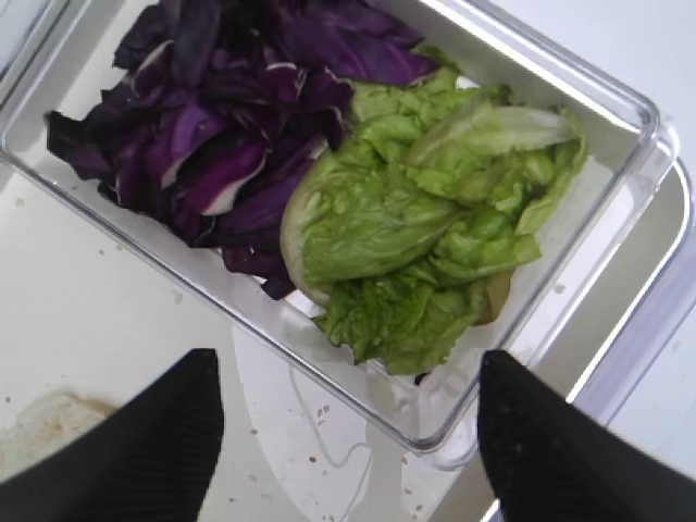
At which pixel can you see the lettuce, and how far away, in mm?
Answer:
(419, 224), 200 mm
